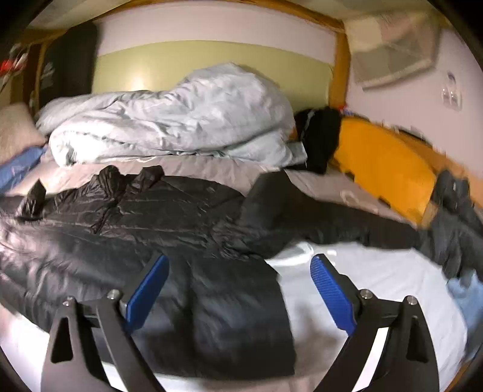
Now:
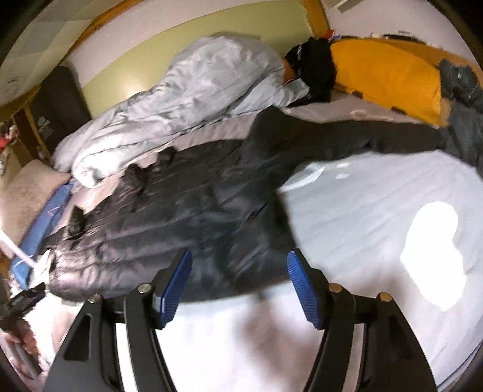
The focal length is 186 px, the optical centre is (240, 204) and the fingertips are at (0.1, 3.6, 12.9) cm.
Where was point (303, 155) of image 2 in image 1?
[301, 235]
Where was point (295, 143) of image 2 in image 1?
[294, 218]
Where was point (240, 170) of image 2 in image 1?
[237, 232]
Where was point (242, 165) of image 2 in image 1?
[240, 226]
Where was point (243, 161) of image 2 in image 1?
[243, 223]
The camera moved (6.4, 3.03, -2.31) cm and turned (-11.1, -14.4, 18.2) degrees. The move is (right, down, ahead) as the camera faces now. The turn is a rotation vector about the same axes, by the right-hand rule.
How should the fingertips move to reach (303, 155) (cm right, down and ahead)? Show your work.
Match in image 1: (301, 235)
Lens distortion: small
With the camera's turn undone = (301, 235) rotated by (11.1, 14.4, -18.2) degrees = (360, 170)
Shift in x = 360 - 303 = 57 px
Pixels from centre = 360 - 240 = 120 px
Depth = (focal length * move right - pixels from centre * move ahead) / shift = (186 * 6.4 - 120 * (-2.31)) / 57 = (1190.4 - (-277.2)) / 57 = 1467.6 / 57 = 25.7 cm
Right of the camera ~ 9.5 cm
Down from the camera ~ -7.3 cm
Offset = (right, down, depth) - fingertips = (9.5, -7.3, 25.7) - (0.1, 3.6, 12.9) = (9.4, -10.9, 12.8) cm
If I closed now, would that point be between the fingertips? no
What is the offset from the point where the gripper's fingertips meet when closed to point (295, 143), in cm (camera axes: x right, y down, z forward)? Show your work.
Match in image 1: (294, 218)
Lens distortion: small
With the camera's turn undone = (294, 218) rotated by (11.1, 14.4, -18.2) degrees = (346, 154)
Shift in x = 346 - 295 = 51 px
Pixels from centre = 346 - 240 = 106 px
Depth = (focal length * move right - pixels from centre * move ahead) / shift = (186 * 6.4 - 106 * (-2.31)) / 51 = (1190.4 - (-244.86)) / 51 = 1435.26 / 51 = 28.1 cm
Right of the camera ~ 8.9 cm
Down from the camera ~ -10.0 cm
Offset = (right, down, depth) - fingertips = (8.9, -10.0, 28.1) - (0.1, 3.6, 12.9) = (8.8, -13.6, 15.2) cm
If I closed now, would that point be between the fingertips? no
